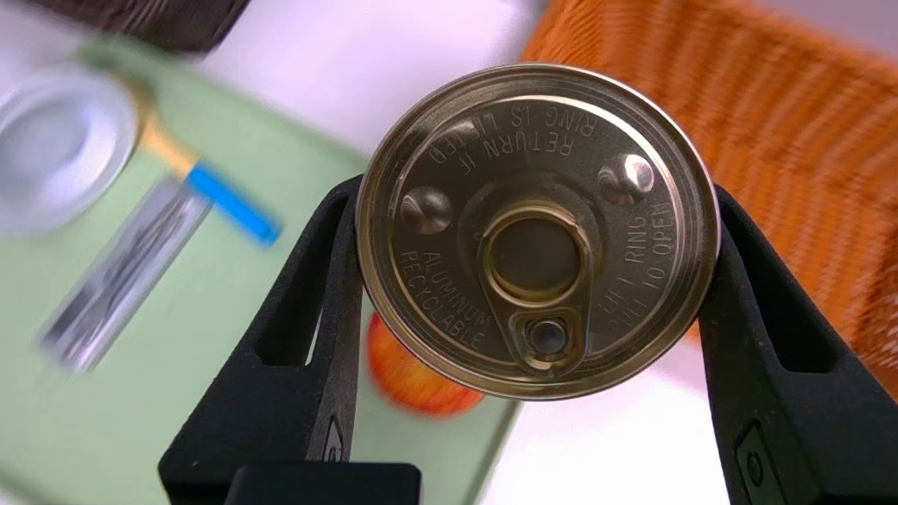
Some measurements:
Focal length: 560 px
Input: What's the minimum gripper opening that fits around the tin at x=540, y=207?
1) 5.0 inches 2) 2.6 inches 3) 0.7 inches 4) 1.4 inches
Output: 2
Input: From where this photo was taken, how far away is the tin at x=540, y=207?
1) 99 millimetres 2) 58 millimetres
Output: 1
